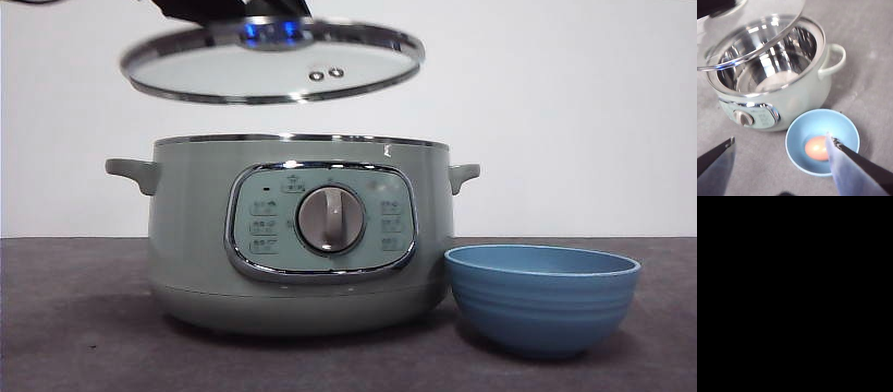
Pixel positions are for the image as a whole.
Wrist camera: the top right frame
Can you confirm the jaws are lined up with the egg at (817, 148) to within 2 in? Yes or no?
No.

How far does the arm still need to advance before the fingertips are even with the plate at (836, 126)?
8 in.

Relative to where the hand is now, is the plate at (836, 126) left or right?
Right.

In gripper-forward terms, how far away is the egg at (817, 148) from the tips?
7 in.

